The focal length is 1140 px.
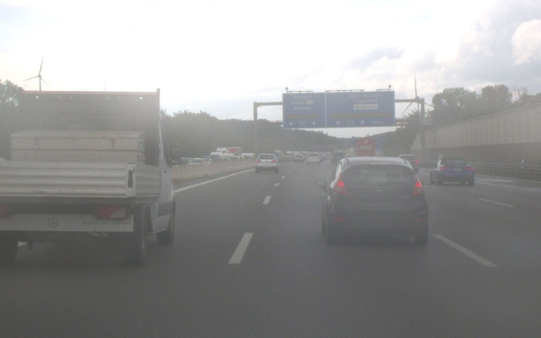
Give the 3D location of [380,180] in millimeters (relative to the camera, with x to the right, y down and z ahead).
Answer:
(1628, 175, 16768)

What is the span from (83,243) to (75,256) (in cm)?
110

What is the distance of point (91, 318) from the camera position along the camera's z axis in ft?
34.1

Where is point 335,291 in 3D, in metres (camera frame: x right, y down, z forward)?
(0.73, 1.35, 12.63)

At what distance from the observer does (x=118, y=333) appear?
9.50m

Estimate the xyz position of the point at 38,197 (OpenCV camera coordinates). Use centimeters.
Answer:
(-241, 29, 1178)

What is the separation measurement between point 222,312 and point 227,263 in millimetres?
4923

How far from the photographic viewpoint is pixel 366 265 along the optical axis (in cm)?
1563

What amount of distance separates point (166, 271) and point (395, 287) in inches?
123

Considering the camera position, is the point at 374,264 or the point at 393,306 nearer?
the point at 393,306

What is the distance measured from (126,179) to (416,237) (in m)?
6.03

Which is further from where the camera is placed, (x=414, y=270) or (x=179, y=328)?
(x=414, y=270)

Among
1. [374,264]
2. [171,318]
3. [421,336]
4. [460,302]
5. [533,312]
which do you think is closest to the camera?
[421,336]

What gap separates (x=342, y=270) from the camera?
15.0 metres

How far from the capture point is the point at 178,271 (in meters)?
14.6

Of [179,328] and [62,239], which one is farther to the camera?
[62,239]

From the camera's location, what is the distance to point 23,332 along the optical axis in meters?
9.61

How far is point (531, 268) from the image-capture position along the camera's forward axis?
15632 millimetres

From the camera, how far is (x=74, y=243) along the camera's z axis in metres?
12.1

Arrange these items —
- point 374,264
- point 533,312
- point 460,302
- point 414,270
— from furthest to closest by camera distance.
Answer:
1. point 374,264
2. point 414,270
3. point 460,302
4. point 533,312

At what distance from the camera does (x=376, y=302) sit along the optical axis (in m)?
11.8

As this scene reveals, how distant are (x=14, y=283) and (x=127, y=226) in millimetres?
1472

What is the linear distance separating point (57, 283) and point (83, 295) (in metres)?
0.63
